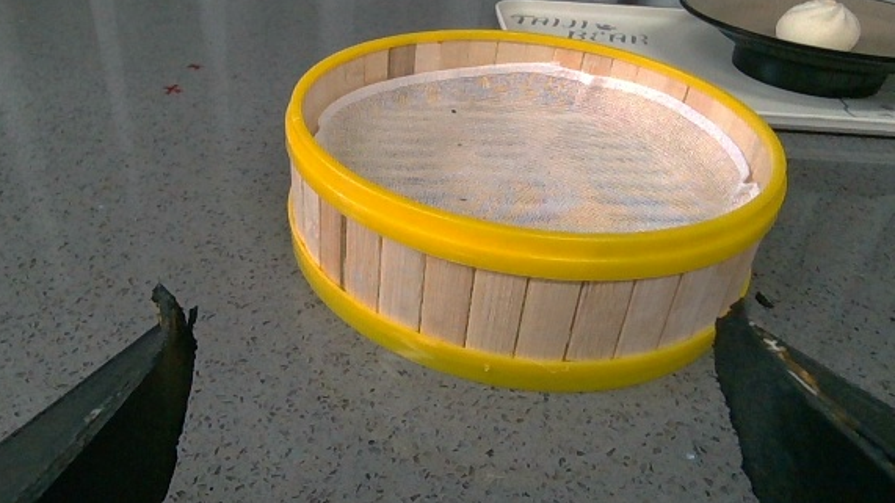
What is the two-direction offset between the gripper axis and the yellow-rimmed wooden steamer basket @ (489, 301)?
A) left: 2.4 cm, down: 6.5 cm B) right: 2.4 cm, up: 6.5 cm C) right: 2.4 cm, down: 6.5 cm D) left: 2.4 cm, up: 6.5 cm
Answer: C) right: 2.4 cm, down: 6.5 cm
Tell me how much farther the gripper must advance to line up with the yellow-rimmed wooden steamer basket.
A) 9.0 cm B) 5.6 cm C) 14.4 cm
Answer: A) 9.0 cm
